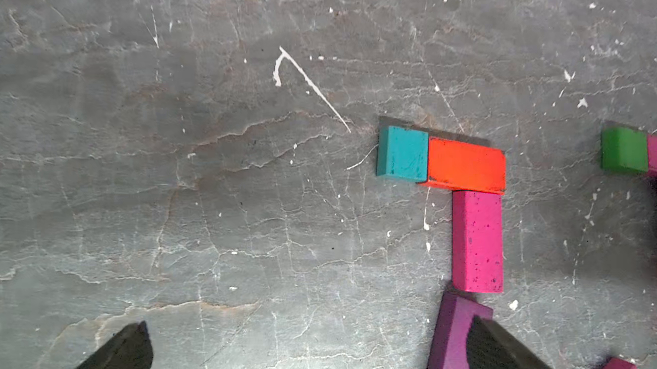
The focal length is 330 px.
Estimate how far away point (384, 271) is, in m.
0.216
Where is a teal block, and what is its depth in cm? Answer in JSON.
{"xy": [402, 153], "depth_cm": 21.4}
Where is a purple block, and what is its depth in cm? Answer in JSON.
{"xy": [449, 351], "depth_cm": 20.5}
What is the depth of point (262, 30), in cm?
21.9
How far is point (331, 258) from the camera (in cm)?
20.8
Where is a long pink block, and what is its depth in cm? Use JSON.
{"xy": [477, 241], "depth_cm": 21.8}
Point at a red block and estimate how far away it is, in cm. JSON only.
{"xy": [465, 166], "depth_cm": 22.3}
